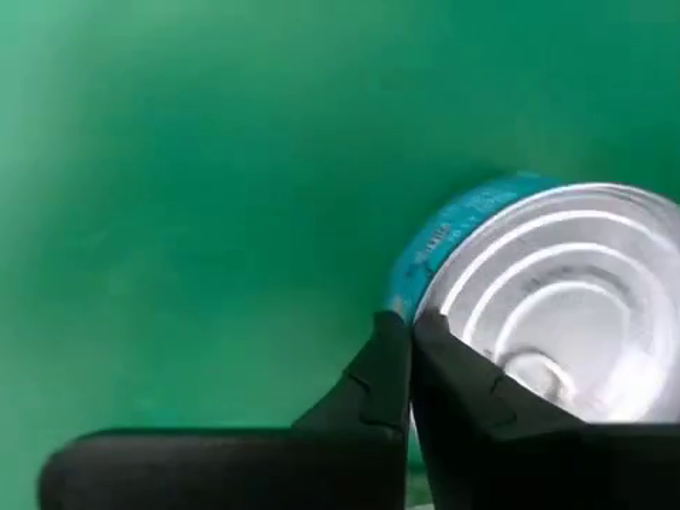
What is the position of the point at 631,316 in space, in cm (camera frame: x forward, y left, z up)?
(12.5, -8.3, -1.8)

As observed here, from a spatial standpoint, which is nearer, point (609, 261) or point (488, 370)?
point (488, 370)

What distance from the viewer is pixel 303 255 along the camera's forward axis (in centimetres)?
12.2

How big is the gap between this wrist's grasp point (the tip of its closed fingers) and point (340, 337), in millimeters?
29

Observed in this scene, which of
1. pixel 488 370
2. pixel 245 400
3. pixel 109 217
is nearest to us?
pixel 488 370

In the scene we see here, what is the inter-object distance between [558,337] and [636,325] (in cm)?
2.5

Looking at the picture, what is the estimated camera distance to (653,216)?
0.118 metres

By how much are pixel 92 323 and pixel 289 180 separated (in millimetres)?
57

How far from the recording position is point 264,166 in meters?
0.112

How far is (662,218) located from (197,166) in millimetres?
121

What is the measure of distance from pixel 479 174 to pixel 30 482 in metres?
0.142

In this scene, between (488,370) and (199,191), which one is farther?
(199,191)

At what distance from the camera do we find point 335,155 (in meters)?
0.117

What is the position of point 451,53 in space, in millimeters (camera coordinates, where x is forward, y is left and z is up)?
(120, -30, 53)

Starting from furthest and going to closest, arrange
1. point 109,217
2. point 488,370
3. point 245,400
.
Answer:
point 245,400 → point 109,217 → point 488,370

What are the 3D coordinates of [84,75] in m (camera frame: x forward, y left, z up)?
(0.095, 0.052, 0.036)

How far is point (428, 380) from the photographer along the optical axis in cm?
8.0

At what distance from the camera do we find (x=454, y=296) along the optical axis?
111mm

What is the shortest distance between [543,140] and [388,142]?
5.2cm

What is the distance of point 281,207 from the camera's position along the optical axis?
11.7 cm

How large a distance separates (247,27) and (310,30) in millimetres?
15

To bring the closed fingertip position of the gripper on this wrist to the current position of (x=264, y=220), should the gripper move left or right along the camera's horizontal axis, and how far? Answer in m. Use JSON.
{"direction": "left", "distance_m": 0.035}

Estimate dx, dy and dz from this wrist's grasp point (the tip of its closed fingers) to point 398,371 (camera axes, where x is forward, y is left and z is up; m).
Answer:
(-0.034, 0.006, 0.001)

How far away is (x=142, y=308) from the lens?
0.112 meters

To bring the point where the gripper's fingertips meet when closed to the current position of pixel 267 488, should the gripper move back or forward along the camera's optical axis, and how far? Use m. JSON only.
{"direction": "back", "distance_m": 0.072}

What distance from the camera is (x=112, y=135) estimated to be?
0.327ft

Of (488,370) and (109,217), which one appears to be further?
(109,217)
